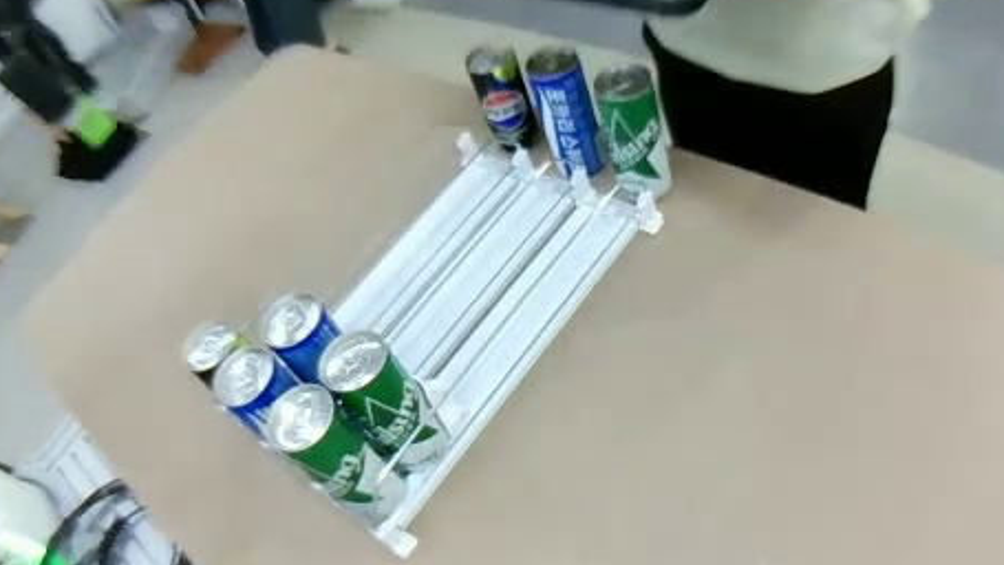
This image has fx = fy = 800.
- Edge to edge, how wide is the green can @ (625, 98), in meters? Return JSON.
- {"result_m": 0.053}
